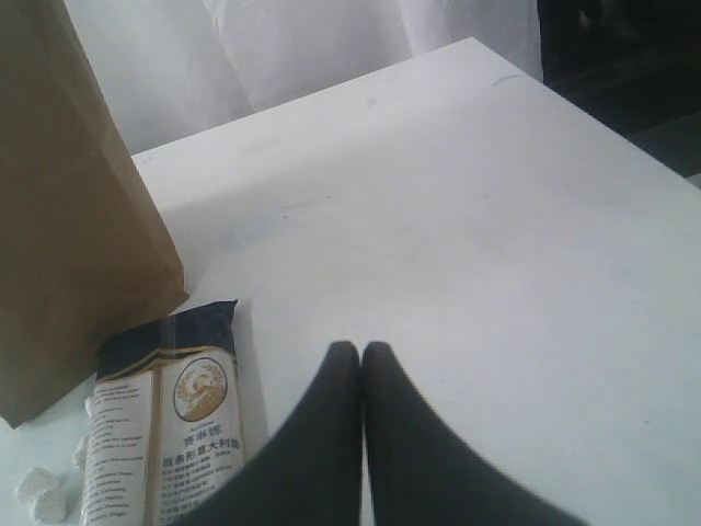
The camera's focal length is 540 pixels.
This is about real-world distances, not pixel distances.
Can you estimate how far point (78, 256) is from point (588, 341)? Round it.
32 cm
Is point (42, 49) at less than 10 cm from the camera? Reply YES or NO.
NO
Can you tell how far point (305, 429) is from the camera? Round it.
8 cm
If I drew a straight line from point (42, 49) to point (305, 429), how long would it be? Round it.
29 cm
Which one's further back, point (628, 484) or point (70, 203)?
point (70, 203)
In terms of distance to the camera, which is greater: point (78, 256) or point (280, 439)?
point (78, 256)
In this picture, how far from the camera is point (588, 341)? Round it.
30 cm
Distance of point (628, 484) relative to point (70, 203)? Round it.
33 cm
